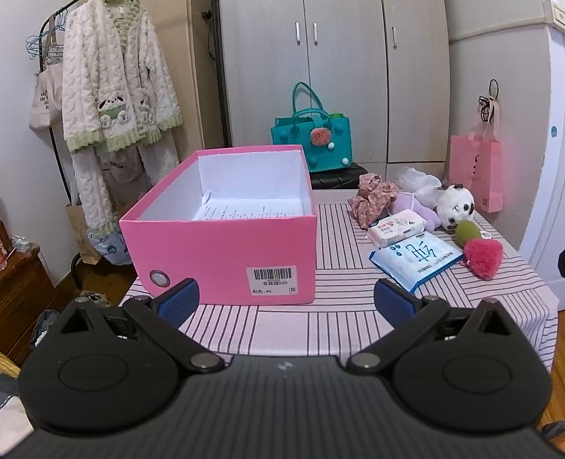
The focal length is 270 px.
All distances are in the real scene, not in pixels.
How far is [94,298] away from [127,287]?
0.204 metres

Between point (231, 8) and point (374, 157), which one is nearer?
point (231, 8)

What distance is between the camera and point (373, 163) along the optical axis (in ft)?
3.988

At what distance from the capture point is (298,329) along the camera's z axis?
0.268 m

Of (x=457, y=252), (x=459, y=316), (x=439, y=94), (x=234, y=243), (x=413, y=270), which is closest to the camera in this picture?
(x=459, y=316)

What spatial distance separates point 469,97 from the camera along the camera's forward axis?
909 mm

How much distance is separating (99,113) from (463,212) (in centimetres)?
105.7

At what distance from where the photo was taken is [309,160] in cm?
102.3

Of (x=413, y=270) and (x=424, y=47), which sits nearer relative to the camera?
(x=413, y=270)

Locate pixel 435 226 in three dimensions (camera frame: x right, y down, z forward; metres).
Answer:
(0.250, -0.004, 0.401)

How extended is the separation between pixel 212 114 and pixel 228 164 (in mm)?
950

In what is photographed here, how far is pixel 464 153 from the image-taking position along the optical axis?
92.1 centimetres

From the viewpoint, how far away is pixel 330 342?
0.249 m

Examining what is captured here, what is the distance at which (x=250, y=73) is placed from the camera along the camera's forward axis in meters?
1.007

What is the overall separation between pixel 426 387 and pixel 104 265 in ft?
5.893

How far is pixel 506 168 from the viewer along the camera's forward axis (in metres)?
0.727

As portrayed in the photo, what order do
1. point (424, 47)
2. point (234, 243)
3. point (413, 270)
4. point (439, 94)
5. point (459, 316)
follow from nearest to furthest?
point (459, 316), point (234, 243), point (413, 270), point (424, 47), point (439, 94)

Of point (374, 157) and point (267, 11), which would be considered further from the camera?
point (374, 157)

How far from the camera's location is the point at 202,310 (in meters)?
0.296

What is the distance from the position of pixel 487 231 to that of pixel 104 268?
5.867 feet

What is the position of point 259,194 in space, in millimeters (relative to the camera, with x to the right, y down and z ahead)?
(-45, -70, 537)

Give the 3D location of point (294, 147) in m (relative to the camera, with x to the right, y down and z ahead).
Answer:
(0.022, -0.150, 0.489)

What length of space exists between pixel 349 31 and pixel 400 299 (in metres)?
1.203
